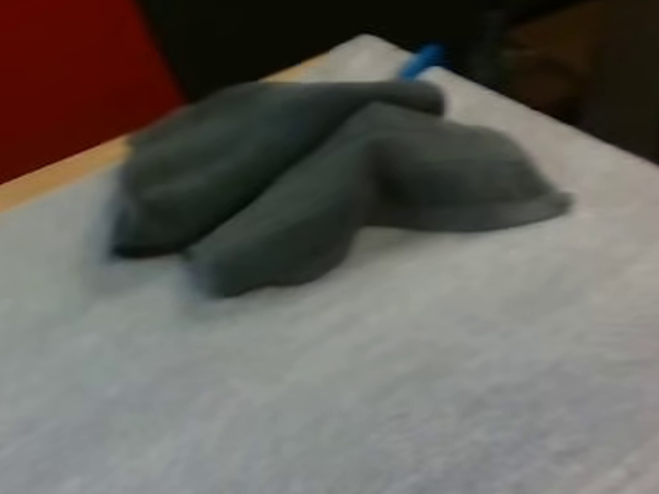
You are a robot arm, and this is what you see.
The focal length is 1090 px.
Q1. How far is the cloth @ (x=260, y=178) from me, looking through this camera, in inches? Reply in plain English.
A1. The camera is separated from the cloth @ (x=260, y=178) by 26.1 in.

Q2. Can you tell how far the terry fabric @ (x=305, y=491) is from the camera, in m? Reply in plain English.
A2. Relative to the camera, the terry fabric @ (x=305, y=491) sits at a depth of 0.494 m.

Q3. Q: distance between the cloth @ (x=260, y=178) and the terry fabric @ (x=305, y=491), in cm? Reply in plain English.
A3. A string stretched from the cloth @ (x=260, y=178) to the terry fabric @ (x=305, y=491) would measure 23.3 cm.

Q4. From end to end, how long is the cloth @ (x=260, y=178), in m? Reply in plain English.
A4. In real life, the cloth @ (x=260, y=178) is about 0.237 m long.

